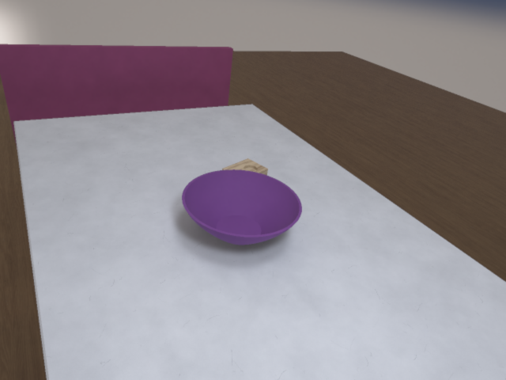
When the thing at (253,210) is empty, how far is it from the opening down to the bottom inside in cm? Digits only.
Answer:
5.0
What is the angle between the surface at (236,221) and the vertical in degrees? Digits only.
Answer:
90
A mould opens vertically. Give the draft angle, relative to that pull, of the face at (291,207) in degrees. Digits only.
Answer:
37
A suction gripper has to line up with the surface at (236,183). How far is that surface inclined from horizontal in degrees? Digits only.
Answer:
51
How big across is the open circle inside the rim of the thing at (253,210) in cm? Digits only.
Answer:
15.4
